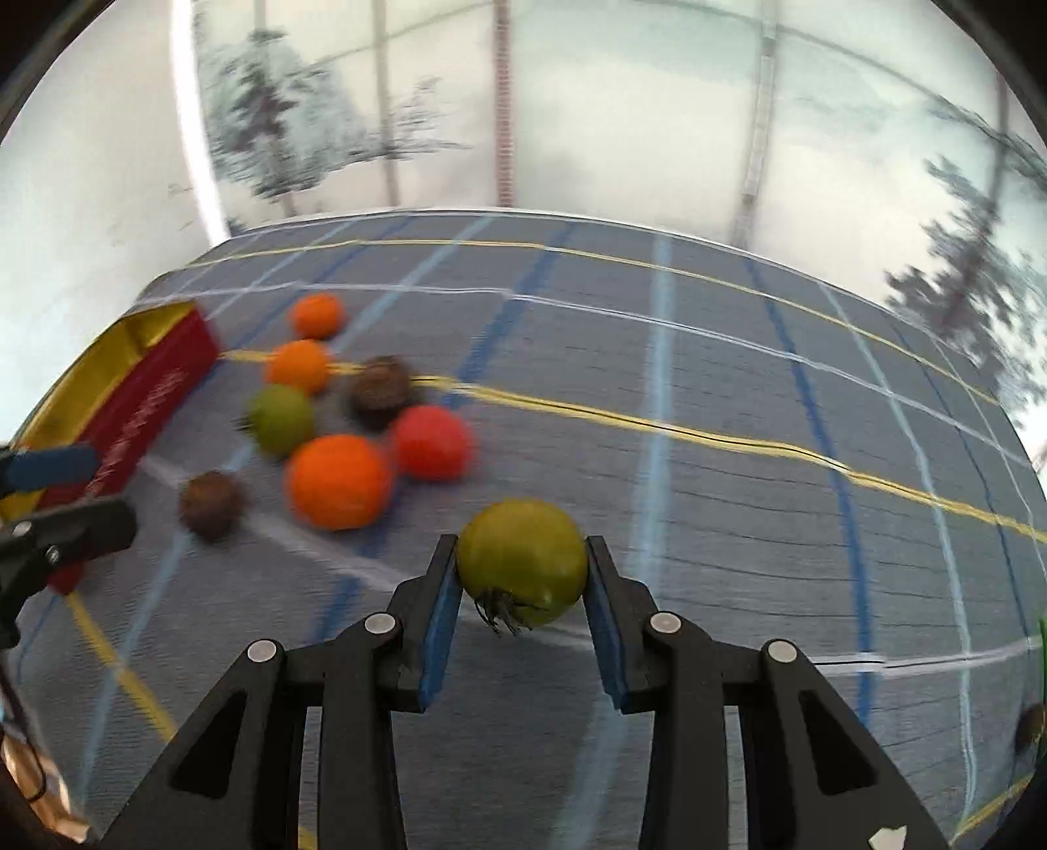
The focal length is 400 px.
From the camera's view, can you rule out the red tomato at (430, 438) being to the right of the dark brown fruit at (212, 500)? no
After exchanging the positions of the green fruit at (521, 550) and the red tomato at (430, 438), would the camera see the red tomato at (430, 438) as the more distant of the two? no
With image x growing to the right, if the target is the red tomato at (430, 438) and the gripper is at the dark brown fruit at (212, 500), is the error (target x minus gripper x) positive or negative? positive
